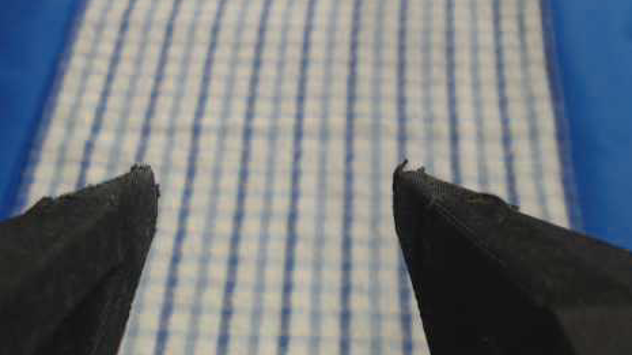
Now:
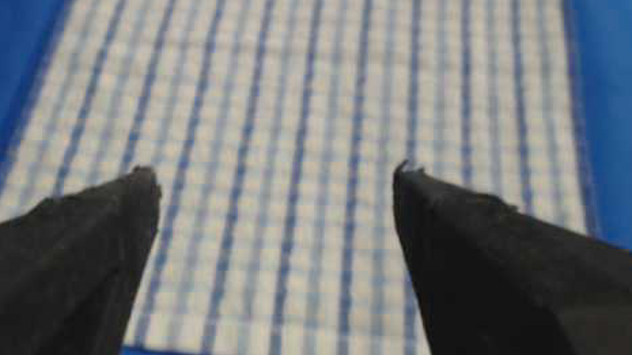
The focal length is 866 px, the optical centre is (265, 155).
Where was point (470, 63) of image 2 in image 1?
[458, 131]
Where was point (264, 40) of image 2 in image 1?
[250, 120]
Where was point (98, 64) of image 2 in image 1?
[86, 156]
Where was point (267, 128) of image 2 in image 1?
[257, 214]
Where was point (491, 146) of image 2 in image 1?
hidden
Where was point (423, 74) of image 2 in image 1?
[411, 146]
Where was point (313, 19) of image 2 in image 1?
[299, 95]
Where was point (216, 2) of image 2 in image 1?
[201, 82]
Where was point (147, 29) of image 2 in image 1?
[133, 116]
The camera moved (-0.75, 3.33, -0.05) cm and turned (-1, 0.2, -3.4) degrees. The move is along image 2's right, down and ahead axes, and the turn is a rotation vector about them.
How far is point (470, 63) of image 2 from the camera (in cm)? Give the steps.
Same point in image 1: (458, 131)
Lens distortion: small
Without the rotation = (458, 131) rotated by (1, -0.2, 3.4) degrees = (456, 127)
Parallax in y = 127 − 63 = 64 px
Pixels from centre = 127 − 155 = -28 px
Depth = (focal length × move down − pixels from centre × move ahead) / parallax = (866 × 3.33 − (-28) × (-0.05)) / 64 = (2883.78 − 1.4) / 64 = 2882.38 / 64 = 45.0 cm
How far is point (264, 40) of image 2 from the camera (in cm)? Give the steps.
Same point in image 1: (250, 120)
Lens distortion: small
Without the rotation = (250, 120) rotated by (1, -0.2, 3.4) degrees = (250, 104)
Parallax in y = 104 − 40 = 64 px
Pixels from centre = 104 − 155 = -51 px
Depth = (focal length × move down − pixels from centre × move ahead) / parallax = (866 × 3.33 − (-51) × (-0.05)) / 64 = (2883.78 − 2.55) / 64 = 2881.23 / 64 = 45.0 cm
